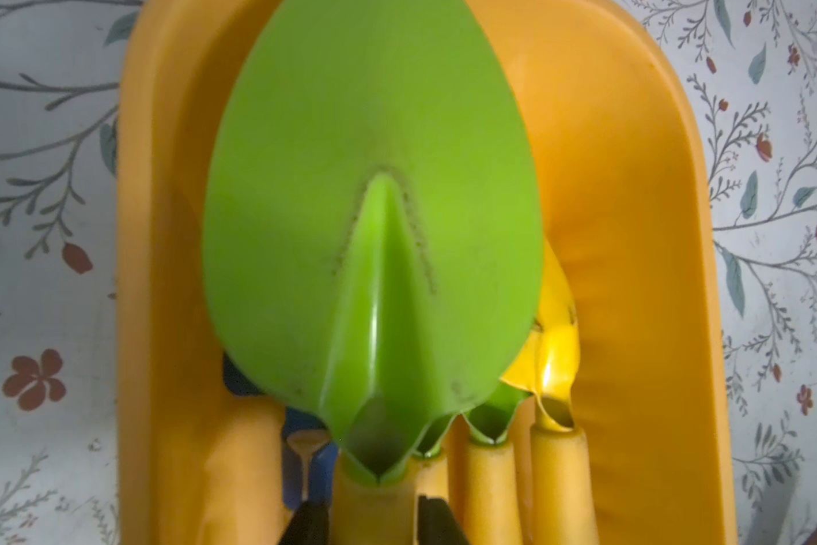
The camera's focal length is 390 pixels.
Alignment to the green shovel seen at x=371, y=192, two components please: lateral and vertical. Measure in centimetres.
0.1 to the right, 7.2 up
What is the forward (approach-axis) distance from the jaw tips to the green shovel seen at x=371, y=192? Measure in centimetres. Leave out the unit.
1.1
